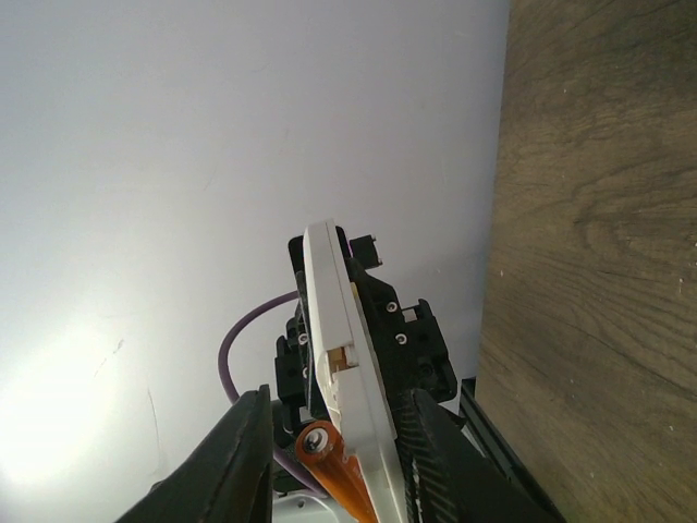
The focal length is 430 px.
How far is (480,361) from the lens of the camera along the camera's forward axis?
24.77 inches

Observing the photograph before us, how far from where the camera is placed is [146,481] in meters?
0.71

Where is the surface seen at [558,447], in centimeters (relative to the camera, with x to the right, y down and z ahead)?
(20.9, 18.4, 41.6)

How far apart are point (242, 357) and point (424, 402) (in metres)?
0.64

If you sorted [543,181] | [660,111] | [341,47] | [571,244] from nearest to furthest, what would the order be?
1. [660,111]
2. [571,244]
3. [543,181]
4. [341,47]

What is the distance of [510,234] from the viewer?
542 mm

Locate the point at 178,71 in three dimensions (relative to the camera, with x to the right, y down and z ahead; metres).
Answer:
(-0.244, -0.275, 0.611)

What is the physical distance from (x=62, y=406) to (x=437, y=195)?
2.267 feet

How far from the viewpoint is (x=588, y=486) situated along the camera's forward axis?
36.8 cm

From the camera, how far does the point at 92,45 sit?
597 millimetres

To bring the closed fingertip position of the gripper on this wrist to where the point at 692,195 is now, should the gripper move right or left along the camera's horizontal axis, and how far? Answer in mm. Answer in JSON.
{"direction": "right", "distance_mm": 222}

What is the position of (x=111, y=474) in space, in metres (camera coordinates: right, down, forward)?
(-0.396, 0.359, 0.708)

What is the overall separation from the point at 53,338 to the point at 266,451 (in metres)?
0.73

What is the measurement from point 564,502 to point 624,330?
7.57 inches

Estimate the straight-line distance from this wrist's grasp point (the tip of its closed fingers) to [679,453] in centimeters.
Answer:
29.8

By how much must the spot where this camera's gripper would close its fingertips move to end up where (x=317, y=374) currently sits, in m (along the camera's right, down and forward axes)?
(-0.010, -0.003, 0.024)

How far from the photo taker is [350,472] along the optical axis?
9.4 centimetres

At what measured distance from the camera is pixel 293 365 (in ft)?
0.82

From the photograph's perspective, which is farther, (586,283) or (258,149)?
(258,149)

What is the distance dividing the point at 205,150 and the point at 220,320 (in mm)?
262

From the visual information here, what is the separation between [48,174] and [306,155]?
38.3 cm

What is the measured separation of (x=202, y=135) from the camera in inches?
24.68

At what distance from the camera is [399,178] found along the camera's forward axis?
2.143 ft

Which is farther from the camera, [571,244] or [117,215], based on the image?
[117,215]

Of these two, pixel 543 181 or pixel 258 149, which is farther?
pixel 258 149

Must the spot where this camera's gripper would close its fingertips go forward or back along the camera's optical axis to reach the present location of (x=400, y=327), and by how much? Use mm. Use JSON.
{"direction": "forward", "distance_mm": 145}

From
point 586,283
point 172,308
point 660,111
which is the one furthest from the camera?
point 172,308
